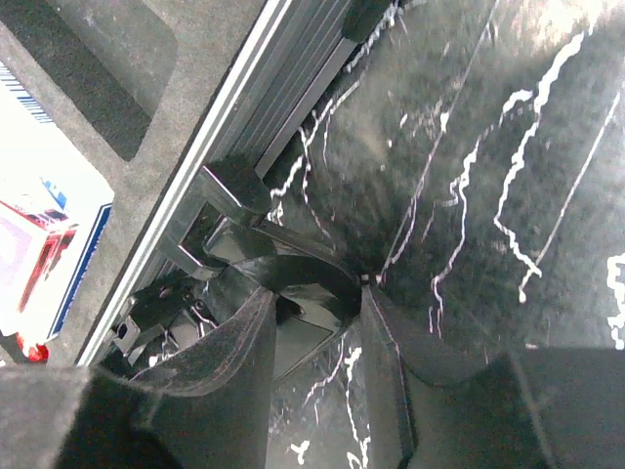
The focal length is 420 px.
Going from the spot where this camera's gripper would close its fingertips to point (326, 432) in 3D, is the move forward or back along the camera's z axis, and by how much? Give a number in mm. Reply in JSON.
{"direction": "forward", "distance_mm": 42}

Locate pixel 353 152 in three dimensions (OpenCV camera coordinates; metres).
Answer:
(0.014, -0.028, 0.143)

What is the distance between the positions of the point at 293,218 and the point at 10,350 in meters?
0.17

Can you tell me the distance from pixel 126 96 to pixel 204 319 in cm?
8.7

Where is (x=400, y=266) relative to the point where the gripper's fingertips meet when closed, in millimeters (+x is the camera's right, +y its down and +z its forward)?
(34, -8, -2)

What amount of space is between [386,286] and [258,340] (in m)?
0.06

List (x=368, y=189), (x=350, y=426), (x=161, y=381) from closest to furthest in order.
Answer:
(x=161, y=381)
(x=368, y=189)
(x=350, y=426)

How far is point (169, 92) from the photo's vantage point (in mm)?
103

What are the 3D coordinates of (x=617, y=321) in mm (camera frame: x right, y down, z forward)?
(88, 25, 117)

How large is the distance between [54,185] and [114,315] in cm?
4.8

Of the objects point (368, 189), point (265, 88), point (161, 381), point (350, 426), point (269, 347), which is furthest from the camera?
point (350, 426)

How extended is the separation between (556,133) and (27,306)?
188mm

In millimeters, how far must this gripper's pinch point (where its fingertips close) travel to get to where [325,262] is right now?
20

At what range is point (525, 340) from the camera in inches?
5.21

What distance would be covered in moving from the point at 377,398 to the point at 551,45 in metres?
0.10

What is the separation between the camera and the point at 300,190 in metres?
0.16

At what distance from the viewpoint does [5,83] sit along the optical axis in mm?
130

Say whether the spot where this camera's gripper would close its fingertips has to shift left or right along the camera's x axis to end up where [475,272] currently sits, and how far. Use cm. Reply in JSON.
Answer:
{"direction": "right", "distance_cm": 5.5}

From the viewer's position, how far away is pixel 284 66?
10.1 centimetres

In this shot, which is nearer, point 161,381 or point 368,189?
point 161,381

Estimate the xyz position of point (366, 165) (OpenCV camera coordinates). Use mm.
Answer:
(18, -23, 142)

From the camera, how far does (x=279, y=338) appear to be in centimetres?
15.2

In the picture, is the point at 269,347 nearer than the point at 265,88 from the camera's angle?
No

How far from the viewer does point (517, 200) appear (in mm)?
121

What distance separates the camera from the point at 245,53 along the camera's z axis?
0.297 feet

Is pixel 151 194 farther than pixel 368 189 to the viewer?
No

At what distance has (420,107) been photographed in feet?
0.42
